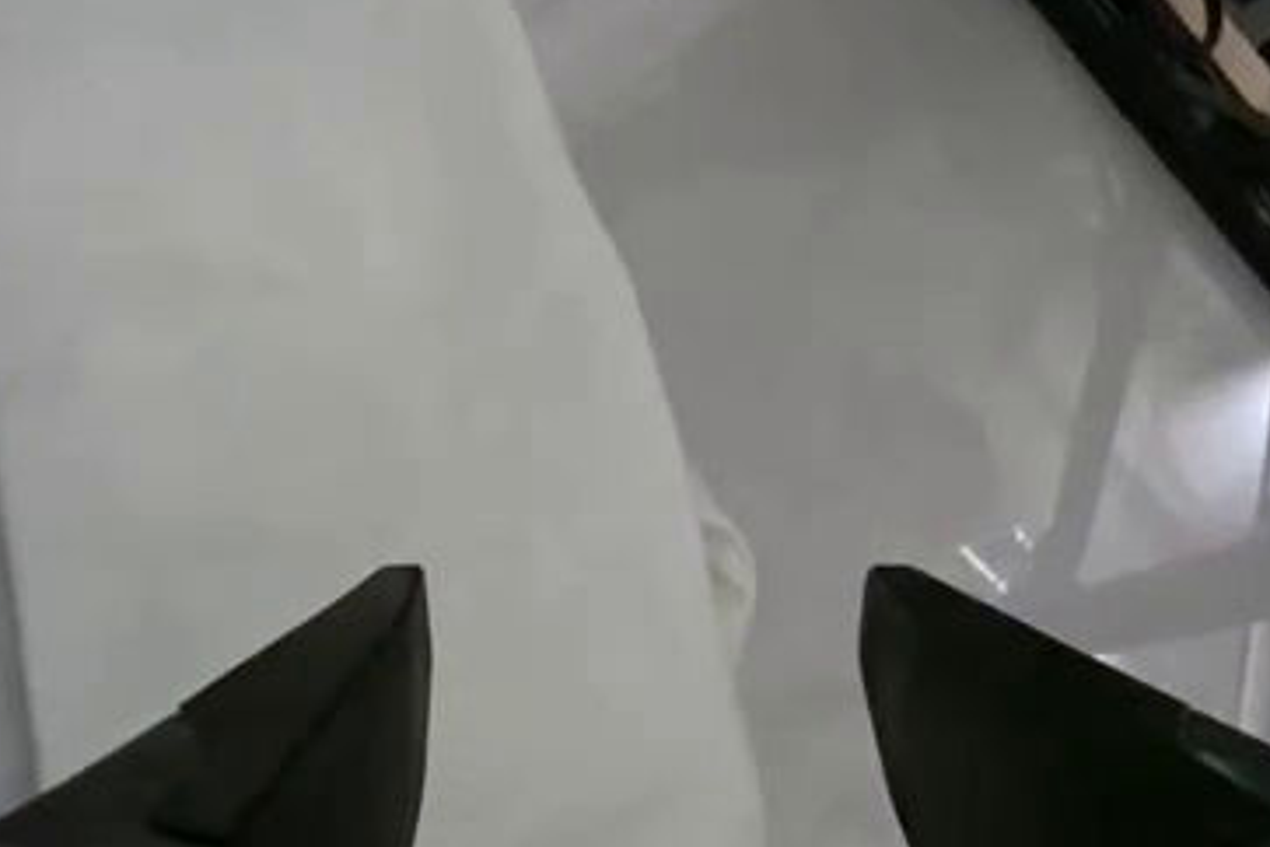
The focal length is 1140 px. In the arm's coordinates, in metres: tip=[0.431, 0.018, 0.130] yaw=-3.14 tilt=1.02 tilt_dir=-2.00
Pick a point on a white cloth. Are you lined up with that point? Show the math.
White cloth: pixel (327, 386)
Going straight down, the gripper lands at: (207, 838)
Offset right in the image ≈ 0.009 m
Offset up in the image ≈ 0.093 m
Image right, in the arm's axes = (cos(yaw), sin(yaw)) = (cos(-3.14), sin(-3.14)) = (-1.000, -0.002)
Image up, in the arm's axes = (-sin(yaw), cos(yaw)) = (0.002, -1.000)
Move = offset right * image right + offset up * image up = 0.009 * (-1.000, -0.002) + 0.093 * (0.002, -1.000) = (-0.009, -0.093) m
New position = tip + move = (0.431, 0.018) + (-0.009, -0.093) = (0.422, -0.075) m
Distance to move = sqrt((-0.009)^2 + (-0.093)^2) = 0.093 m
Lined up (within 0.02 m)? 0.093 >= 0.02, so no
